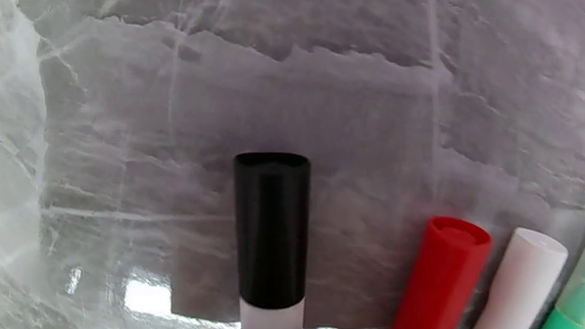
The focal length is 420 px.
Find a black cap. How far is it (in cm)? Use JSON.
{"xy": [272, 180], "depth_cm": 7.3}
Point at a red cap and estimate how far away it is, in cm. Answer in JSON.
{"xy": [455, 248], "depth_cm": 7.6}
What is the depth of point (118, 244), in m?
0.099
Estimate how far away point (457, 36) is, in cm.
8.2
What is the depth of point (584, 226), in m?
0.088
